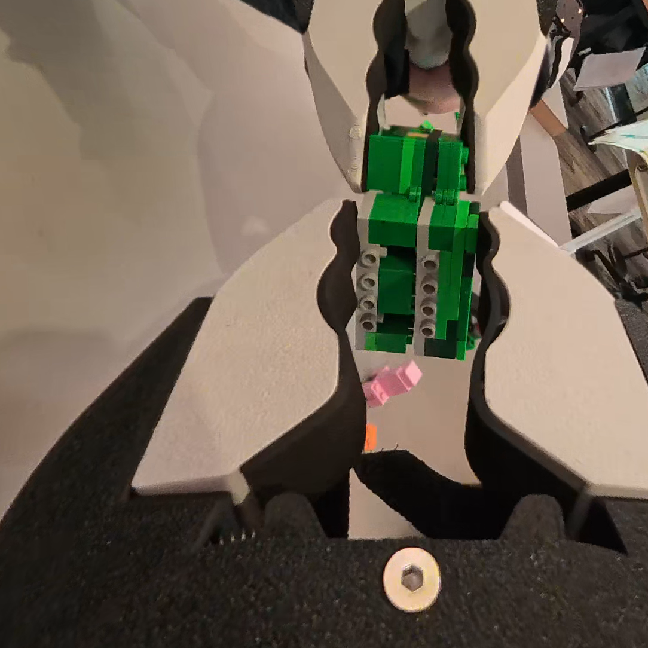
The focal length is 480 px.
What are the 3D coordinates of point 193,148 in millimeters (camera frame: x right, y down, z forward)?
(-80, -114, 314)

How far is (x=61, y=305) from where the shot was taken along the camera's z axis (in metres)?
0.251

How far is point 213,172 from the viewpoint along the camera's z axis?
31.8cm

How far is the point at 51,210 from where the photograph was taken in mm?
257

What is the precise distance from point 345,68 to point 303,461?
0.378 feet

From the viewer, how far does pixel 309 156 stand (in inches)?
14.88

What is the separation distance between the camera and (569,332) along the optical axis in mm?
80

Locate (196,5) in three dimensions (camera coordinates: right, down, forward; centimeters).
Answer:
(-9.2, -23.4, 34.2)

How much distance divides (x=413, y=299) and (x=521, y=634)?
10.1 centimetres

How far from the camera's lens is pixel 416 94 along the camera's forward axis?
7.92 inches

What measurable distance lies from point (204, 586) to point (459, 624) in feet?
0.085

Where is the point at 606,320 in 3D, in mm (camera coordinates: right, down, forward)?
(51, -1, 80)

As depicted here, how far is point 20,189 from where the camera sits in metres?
0.251

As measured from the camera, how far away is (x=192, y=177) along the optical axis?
30.8 centimetres

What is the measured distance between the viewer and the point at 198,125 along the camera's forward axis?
1.051 ft

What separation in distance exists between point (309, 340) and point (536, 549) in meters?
0.047
